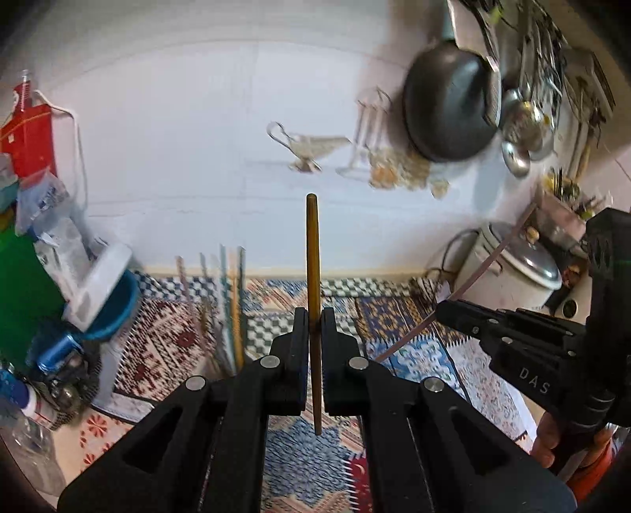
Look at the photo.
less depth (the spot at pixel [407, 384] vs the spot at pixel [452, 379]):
The spot at pixel [407, 384]
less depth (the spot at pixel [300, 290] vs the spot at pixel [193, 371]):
The spot at pixel [193, 371]
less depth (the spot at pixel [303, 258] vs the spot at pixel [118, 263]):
The spot at pixel [118, 263]
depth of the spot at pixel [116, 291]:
367 mm
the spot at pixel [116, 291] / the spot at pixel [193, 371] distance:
244 mm
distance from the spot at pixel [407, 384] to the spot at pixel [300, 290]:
412 mm
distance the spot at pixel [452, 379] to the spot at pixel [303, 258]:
390 mm
